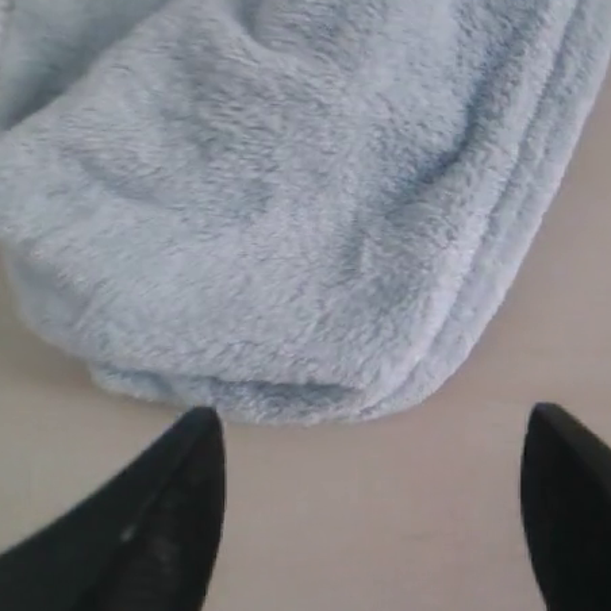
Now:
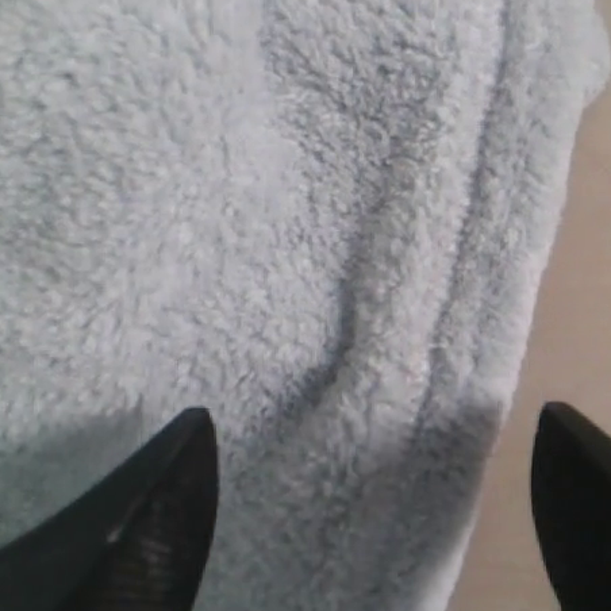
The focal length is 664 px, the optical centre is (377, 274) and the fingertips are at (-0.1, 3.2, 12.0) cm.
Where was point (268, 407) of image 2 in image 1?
[413, 174]
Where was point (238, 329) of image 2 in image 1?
[411, 117]
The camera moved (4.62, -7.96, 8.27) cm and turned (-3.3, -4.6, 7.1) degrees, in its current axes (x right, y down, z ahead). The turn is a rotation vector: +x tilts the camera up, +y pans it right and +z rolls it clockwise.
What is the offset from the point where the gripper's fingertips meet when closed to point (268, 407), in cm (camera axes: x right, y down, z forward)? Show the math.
Match in image 1: (413, 174)
Lens distortion: small
Without the rotation = (413, 174) rotated by (3.3, 4.6, -7.1) degrees = (452, 127)
Shift in y = 127 - 407 = -280 px
Pixels from centre = 127 - 274 = -147 px
Depth = (focal length × move down - pixels from centre × move ahead) / shift = (664 × (-7.96) - (-147) × 8.27) / (-280) = (-5285.44 - (-1215.69)) / (-280) = -4069.75 / (-280) = 14.5 cm
Right of the camera = (x - centre x) × depth / focal length = (268 - 377) × 14.5 / 664 = -2.4 cm
Down from the camera = (y - centre y) × depth / focal length = (407 - 274) × 14.5 / 664 = 2.9 cm
Offset = (right, down, depth) - fingertips = (-2.4, 2.9, 14.5) - (-0.1, 3.2, 12.0) = (-2.3, -0.3, 2.5) cm
Between the fingers? no
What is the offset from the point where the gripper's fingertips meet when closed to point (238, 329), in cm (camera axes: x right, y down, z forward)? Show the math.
Match in image 1: (411, 117)
Lens distortion: small
Without the rotation = (411, 117) rotated by (3.3, 4.6, -7.1) degrees = (443, 69)
Shift in y = 69 - 329 = -260 px
Pixels from centre = 69 - 274 = -205 px
Depth = (focal length × move down - pixels from centre × move ahead) / shift = (664 × (-7.96) - (-205) × 8.27) / (-260) = (-5285.44 - (-1695.35)) / (-260) = -3590.09 / (-260) = 13.8 cm
Right of the camera = (x - centre x) × depth / focal length = (238 - 377) × 13.8 / 664 = -2.9 cm
Down from the camera = (y - centre y) × depth / focal length = (329 - 274) × 13.8 / 664 = 1.1 cm
Offset = (right, down, depth) - fingertips = (-2.9, 1.1, 13.8) - (-0.1, 3.2, 12.0) = (-2.8, -2.1, 1.8) cm
Between the fingers? no
